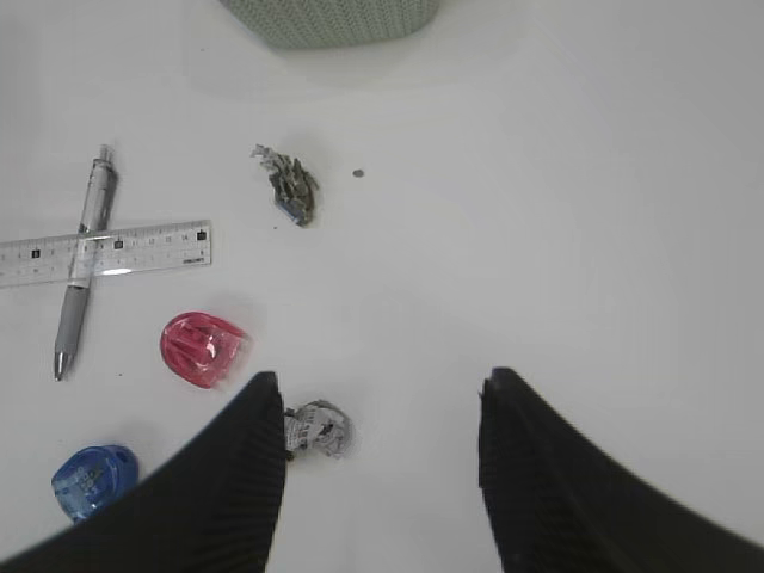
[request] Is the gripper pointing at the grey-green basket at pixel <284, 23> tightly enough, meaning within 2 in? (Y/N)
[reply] N
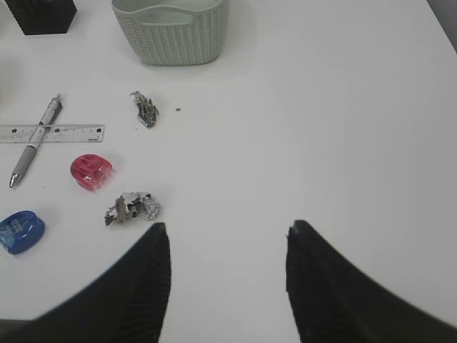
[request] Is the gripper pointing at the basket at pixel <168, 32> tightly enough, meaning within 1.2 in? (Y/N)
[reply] N
